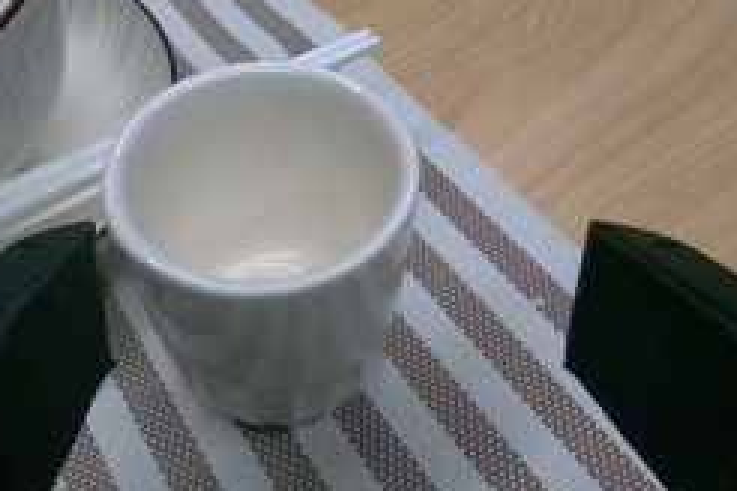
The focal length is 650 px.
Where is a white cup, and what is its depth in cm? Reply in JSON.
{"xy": [262, 178], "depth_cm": 16.7}
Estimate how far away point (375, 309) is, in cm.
13.6
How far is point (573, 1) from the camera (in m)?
0.270
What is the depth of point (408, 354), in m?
0.182
